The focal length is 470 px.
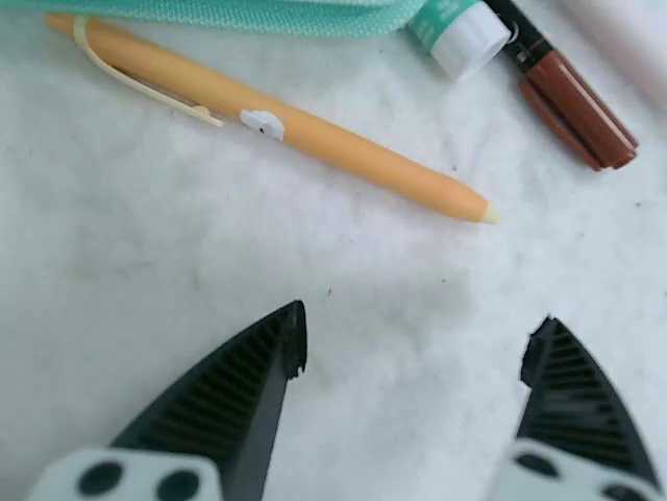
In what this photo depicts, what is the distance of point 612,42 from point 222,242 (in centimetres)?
13.7

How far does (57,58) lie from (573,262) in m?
0.17

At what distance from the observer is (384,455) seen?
13.5 cm

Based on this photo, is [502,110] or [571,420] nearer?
[571,420]

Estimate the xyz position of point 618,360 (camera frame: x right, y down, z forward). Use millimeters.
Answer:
(82, 33, 141)

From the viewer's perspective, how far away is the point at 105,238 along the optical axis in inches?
5.46

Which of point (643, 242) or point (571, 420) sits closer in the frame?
point (571, 420)

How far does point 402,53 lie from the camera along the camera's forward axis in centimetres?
14.8

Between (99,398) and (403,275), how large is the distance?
9.4 cm

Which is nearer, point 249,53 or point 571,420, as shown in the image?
point 571,420

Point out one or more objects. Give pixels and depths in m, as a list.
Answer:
- orange pen (281, 132): 0.138 m
- brown marker (573, 103): 0.140 m

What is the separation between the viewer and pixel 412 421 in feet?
0.45

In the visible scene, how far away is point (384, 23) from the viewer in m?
0.13

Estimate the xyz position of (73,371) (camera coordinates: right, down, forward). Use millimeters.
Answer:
(-77, 34, 134)

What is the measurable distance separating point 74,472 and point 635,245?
6.02 inches

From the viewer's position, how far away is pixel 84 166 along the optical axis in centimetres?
14.1

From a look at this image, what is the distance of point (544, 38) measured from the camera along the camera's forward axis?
0.14 m

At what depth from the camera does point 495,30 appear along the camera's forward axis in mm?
132
